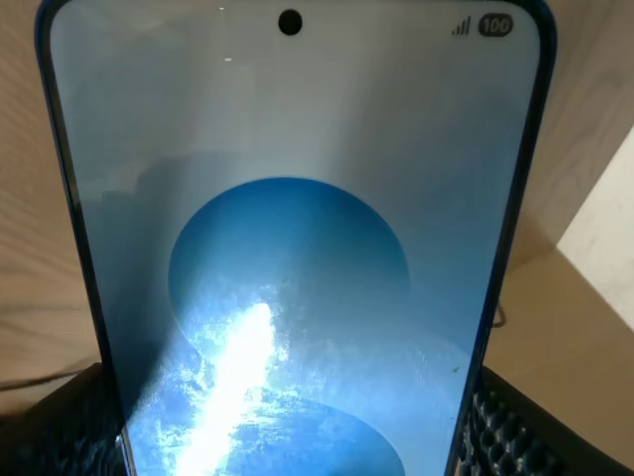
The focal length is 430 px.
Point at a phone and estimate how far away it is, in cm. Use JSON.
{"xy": [296, 134], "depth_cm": 6.7}
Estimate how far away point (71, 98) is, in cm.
6.6
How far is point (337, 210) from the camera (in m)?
0.071
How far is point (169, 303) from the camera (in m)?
0.080
